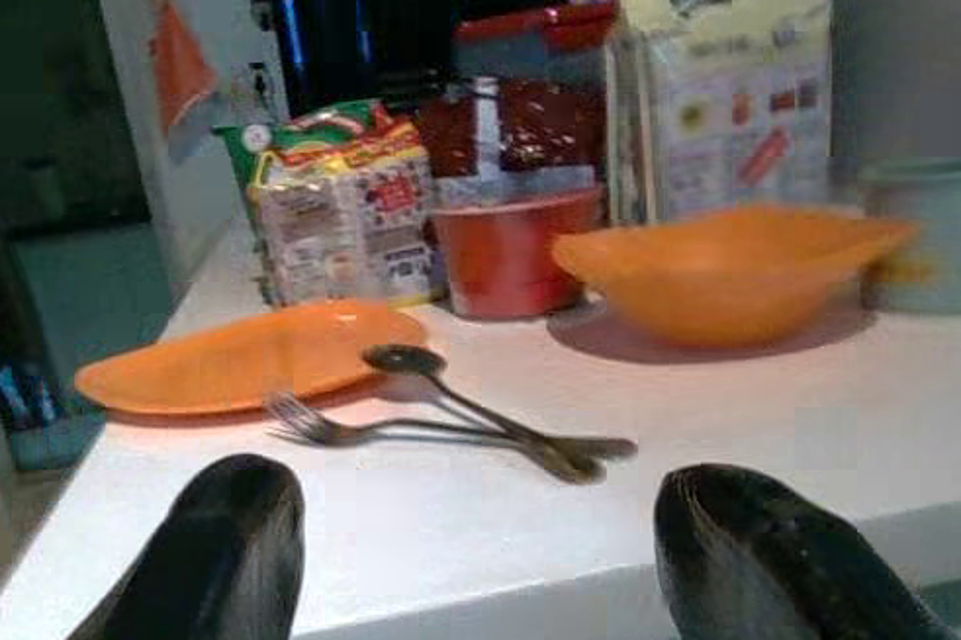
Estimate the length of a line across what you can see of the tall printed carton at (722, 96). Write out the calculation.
True size ≈ 14.5 cm
Endpoints: (611, 96), (830, 96)
Size in the image = 830 − 611 = 219 px
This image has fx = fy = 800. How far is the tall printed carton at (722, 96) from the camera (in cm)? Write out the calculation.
Depth = focal length × true size ÷ size in the image = 800 × 14.5 ÷ 219 = 53.0 cm
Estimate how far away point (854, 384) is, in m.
0.37
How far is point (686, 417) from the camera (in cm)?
35.8
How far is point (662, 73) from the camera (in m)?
0.52
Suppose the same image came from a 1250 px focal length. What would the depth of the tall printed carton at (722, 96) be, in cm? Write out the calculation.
Depth = focal length × true size ÷ size in the image = 1250 × 14.5 ÷ 219 = 82.8 cm
